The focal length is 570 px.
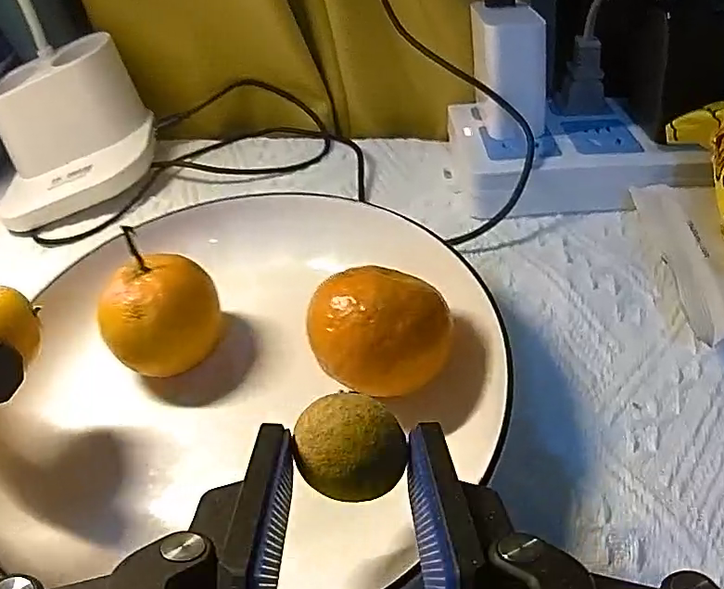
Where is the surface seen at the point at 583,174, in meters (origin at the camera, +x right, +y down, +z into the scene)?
(0.097, -0.052, 0.233)

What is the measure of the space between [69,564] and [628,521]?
6.27 inches

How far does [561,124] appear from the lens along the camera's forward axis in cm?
25.3

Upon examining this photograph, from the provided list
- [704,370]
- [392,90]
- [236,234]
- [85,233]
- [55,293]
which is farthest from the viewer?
[392,90]

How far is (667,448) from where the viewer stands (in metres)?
0.155

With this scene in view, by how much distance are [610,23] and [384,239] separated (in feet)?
0.506

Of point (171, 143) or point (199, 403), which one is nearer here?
point (199, 403)

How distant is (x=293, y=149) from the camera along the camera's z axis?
0.317m

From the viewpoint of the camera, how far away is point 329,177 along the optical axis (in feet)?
0.959

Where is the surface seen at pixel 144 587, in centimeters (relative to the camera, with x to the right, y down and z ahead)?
(-2.9, 3.9, 6.5)

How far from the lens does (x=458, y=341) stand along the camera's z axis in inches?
6.75

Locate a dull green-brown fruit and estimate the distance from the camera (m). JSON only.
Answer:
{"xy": [350, 444], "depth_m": 0.112}

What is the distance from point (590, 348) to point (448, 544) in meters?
0.128

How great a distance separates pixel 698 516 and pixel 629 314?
0.083 m

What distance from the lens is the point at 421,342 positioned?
0.156 metres

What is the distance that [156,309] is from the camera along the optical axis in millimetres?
171

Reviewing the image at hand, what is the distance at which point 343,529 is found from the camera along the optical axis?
146 millimetres

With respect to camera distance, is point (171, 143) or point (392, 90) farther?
point (171, 143)
